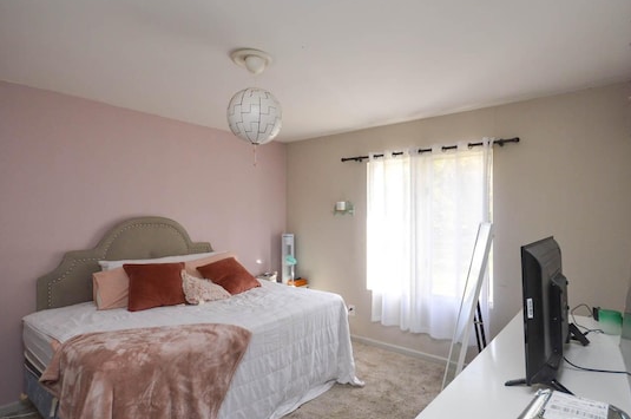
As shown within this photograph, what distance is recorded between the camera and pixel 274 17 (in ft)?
5.98

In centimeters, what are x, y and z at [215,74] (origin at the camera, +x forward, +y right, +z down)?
(256, -72, -97)

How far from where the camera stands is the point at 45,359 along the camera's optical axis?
231 centimetres

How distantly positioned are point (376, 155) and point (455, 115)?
2.93 feet

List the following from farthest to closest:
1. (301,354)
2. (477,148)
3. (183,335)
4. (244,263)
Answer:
(244,263) > (477,148) > (301,354) > (183,335)

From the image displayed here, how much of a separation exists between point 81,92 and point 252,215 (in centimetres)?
218

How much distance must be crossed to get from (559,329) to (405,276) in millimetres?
2339

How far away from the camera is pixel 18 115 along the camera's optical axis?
8.98 ft

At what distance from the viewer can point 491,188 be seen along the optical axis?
3.25 meters

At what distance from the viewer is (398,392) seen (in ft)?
9.75

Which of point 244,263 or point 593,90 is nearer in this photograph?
point 593,90

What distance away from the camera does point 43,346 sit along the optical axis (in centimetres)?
237

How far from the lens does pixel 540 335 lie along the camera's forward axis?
1246 mm

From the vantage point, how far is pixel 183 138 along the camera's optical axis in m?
3.79

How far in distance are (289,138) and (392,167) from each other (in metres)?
1.47

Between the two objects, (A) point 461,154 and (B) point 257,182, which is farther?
(B) point 257,182

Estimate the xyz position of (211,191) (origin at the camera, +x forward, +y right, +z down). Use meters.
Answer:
(4.03, -1.17, -0.20)

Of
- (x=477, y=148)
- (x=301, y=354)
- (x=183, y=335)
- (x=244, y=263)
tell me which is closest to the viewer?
(x=183, y=335)

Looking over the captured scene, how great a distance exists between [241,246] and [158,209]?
3.61 feet

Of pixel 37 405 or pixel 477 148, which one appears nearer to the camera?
pixel 37 405

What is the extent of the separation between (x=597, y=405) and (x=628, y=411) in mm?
342

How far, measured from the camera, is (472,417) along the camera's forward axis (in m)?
1.10

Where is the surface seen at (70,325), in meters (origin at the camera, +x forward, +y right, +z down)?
(2.38, -1.64, 0.77)
